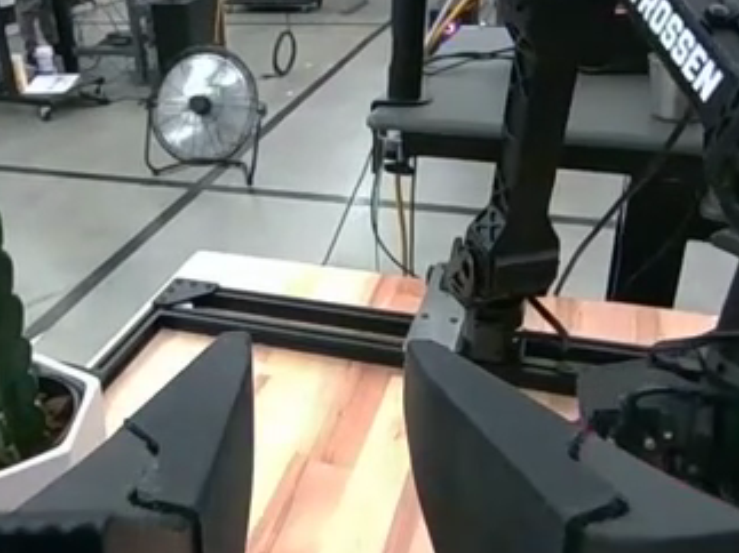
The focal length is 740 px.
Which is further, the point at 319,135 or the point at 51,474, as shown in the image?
the point at 319,135

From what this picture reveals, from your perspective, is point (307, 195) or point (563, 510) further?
point (307, 195)

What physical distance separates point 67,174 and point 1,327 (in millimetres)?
3225

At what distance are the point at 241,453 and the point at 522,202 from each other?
57.6 centimetres

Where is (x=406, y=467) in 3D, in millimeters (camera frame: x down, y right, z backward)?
(164, 29, -656)

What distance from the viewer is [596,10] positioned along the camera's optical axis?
0.539 m

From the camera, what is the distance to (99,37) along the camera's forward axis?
482.0 centimetres

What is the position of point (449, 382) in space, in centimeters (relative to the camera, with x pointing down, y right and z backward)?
(1.3, 0.9, -9.2)

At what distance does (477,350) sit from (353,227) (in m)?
2.146

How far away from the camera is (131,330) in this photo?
0.801 m

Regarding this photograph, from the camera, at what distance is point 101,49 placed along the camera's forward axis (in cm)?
461.8

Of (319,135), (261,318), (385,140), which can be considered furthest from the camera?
(319,135)

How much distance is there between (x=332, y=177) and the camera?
329.1 centimetres

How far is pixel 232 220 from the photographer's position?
2.939 m

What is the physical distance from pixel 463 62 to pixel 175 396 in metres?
1.199

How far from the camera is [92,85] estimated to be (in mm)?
4367

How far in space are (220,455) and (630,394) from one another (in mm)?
382

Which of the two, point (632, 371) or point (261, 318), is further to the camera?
point (261, 318)

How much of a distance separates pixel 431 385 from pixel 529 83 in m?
0.519

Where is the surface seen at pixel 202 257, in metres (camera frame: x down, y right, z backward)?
(-0.026, -0.220, -0.953)

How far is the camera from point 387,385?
75.3 centimetres

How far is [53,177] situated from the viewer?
334.8cm

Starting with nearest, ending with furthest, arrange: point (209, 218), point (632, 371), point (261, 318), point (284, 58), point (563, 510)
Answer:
point (563, 510), point (632, 371), point (261, 318), point (209, 218), point (284, 58)
